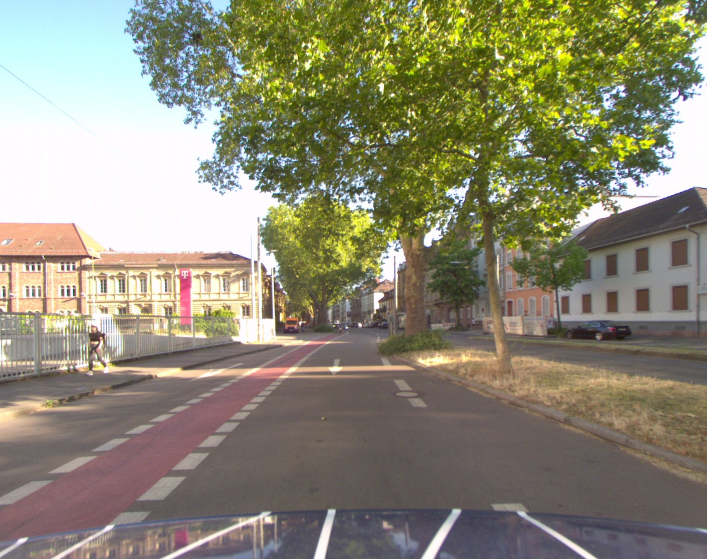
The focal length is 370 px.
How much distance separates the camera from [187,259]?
5376 centimetres

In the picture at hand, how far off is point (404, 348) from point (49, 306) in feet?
181

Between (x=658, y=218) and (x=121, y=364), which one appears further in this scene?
(x=658, y=218)

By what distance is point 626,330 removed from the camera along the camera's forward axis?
87.3ft

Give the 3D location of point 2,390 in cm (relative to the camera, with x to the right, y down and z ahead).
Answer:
(-913, 284, 876)

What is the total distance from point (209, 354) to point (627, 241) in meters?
34.1

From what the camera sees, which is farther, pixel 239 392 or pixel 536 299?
pixel 536 299

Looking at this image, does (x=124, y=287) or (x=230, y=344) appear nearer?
(x=230, y=344)

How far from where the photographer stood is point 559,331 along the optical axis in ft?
109

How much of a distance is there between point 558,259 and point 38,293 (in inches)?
2533

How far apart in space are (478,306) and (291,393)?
5359cm

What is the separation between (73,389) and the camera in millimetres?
9246

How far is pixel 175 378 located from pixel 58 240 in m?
55.3

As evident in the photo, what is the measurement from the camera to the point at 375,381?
32.5ft

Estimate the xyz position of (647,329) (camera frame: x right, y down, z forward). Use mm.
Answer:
(23115, 4104, 30365)

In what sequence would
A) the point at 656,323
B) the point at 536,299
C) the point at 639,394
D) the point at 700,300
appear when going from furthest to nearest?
the point at 536,299
the point at 656,323
the point at 700,300
the point at 639,394

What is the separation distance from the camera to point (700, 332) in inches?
1046

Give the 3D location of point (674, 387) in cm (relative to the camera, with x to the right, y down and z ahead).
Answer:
(674, 231, 798)

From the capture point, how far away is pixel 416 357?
13942 millimetres

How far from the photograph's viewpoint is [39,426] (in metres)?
6.15

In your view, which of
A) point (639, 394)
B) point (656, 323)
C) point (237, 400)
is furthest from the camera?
point (656, 323)

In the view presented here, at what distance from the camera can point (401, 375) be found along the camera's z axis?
421 inches

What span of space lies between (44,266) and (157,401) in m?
56.8
